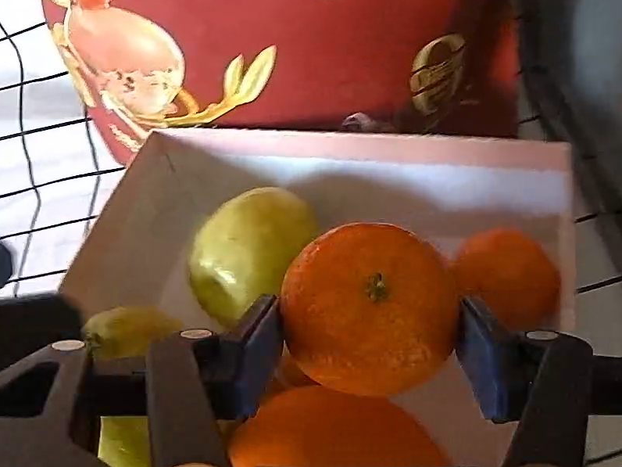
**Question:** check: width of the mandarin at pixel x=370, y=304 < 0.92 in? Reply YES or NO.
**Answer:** NO

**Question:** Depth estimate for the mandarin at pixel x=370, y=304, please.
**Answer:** Around 12.1 cm

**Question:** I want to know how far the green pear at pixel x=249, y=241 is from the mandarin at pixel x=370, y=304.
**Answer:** Around 11.8 cm

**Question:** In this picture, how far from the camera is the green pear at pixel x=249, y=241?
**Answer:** Around 22.9 cm

